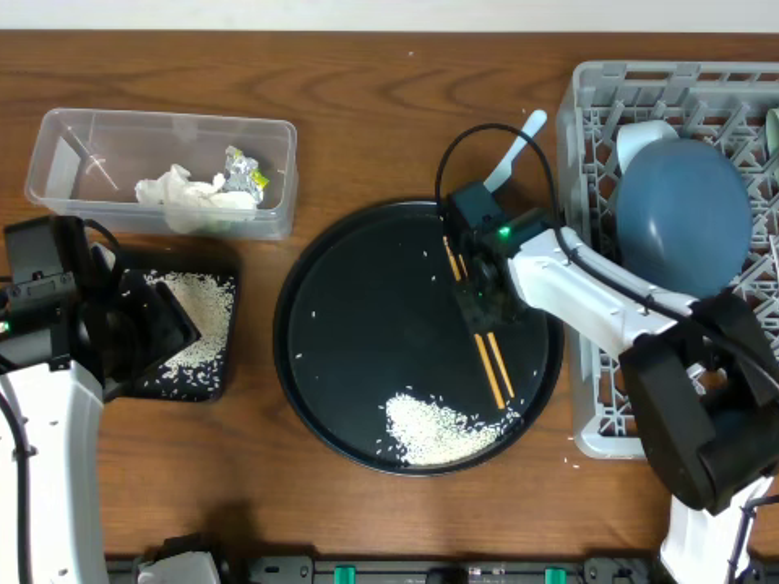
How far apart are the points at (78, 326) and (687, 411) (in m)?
0.41
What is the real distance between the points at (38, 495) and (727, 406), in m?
0.44
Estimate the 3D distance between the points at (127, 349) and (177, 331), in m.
0.06
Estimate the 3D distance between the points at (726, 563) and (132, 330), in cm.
53.9
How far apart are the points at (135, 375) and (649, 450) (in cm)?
44.6
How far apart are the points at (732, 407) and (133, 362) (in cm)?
48.2
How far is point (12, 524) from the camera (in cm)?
42.3
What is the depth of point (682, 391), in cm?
48.2
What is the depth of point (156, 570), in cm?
66.9
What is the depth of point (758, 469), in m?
0.50
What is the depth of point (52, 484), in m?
0.44
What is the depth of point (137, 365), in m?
0.66
